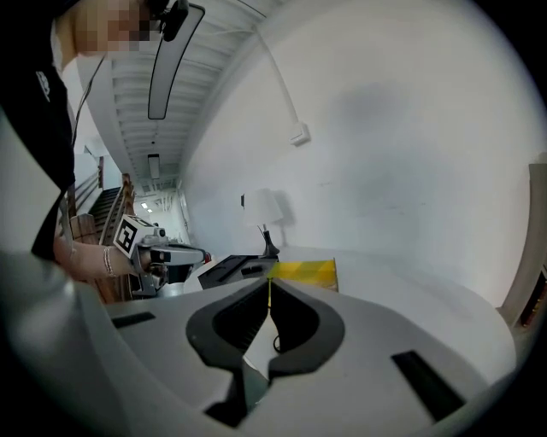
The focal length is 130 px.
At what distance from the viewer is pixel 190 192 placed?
2230 millimetres

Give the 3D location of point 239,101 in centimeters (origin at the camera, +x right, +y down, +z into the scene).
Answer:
(-25.8, -89.3, 82.2)

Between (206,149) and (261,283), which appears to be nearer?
(261,283)

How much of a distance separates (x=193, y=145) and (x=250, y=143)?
60.62 inches

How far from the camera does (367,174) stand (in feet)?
1.393

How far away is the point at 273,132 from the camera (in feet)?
2.240

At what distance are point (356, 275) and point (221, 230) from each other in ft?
4.589

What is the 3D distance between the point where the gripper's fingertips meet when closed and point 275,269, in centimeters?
43.5

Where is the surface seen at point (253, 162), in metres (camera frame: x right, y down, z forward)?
(-0.129, -0.354, 0.854)

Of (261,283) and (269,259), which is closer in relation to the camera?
(261,283)

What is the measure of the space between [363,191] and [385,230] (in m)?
0.182

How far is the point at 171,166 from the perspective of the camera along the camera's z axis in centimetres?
282.7

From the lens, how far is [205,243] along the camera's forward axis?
6.962 ft

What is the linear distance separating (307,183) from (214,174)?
1094mm

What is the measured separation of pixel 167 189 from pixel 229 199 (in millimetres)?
3945

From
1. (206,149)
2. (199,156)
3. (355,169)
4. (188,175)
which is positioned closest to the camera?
(355,169)

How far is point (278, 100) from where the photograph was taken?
605 millimetres

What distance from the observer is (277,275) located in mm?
473

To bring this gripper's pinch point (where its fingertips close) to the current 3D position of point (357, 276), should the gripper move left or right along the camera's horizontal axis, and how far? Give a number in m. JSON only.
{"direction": "right", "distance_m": 0.290}

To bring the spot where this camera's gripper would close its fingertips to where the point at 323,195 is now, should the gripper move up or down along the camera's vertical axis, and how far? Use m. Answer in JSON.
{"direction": "up", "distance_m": 0.139}

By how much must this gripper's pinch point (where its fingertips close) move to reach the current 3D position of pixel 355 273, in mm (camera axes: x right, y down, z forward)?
(293, 152, 263)

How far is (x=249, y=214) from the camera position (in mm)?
637

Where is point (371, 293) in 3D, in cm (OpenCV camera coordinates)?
(27.1, 21.8, 26.6)

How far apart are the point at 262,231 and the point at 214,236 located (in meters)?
1.061

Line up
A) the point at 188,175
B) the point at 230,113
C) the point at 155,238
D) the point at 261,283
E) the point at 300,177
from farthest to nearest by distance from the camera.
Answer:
1. the point at 188,175
2. the point at 230,113
3. the point at 300,177
4. the point at 155,238
5. the point at 261,283

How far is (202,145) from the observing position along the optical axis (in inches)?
56.78

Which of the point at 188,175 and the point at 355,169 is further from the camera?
the point at 188,175
